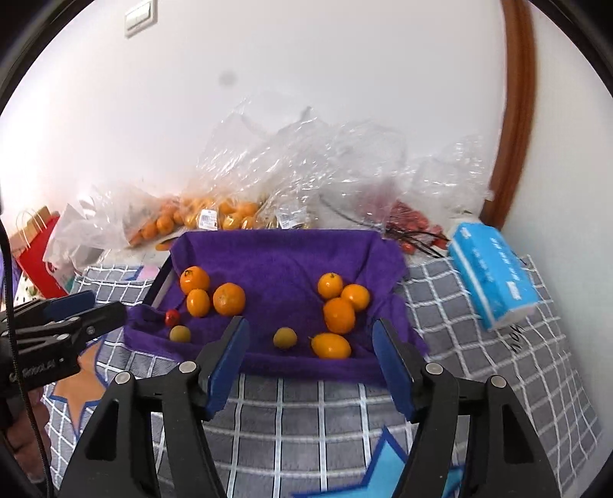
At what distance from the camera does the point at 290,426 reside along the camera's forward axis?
7.40 inches

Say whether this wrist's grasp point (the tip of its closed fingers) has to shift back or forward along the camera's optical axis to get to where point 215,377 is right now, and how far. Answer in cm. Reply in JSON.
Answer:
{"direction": "back", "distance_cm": 5.9}

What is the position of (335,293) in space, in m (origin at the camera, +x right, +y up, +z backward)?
(0.029, -0.039, -0.282)

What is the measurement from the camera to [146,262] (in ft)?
1.208

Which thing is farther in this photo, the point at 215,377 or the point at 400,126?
the point at 400,126

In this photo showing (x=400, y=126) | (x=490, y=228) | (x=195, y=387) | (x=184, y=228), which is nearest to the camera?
(x=195, y=387)

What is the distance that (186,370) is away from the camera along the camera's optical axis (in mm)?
69

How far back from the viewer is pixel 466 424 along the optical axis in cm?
15.8

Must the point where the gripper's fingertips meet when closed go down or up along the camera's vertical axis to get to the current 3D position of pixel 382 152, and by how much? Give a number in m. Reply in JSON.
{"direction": "up", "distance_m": 0.169}

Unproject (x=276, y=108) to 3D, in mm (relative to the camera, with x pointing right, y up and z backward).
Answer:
(-65, 281, -369)

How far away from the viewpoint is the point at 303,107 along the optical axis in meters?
0.368

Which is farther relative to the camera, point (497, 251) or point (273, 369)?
point (497, 251)

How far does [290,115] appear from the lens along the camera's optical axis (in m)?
0.379

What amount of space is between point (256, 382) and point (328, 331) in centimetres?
9.9

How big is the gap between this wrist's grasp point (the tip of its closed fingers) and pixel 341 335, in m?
0.141

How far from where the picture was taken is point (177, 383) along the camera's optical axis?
6.3 cm

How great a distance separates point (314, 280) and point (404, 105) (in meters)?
0.367

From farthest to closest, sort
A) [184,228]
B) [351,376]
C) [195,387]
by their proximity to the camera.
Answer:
[184,228]
[351,376]
[195,387]

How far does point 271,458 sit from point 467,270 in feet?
1.094

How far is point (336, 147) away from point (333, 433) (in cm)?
31.7

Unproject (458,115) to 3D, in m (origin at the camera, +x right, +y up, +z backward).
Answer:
(0.303, 0.299, -0.348)

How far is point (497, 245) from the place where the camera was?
0.855ft

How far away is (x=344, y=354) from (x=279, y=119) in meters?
0.403

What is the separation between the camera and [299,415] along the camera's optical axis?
19.6 cm

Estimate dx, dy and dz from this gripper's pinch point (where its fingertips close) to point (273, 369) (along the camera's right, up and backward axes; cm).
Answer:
(-3.8, -7.1, -8.5)

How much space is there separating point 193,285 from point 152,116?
393 millimetres
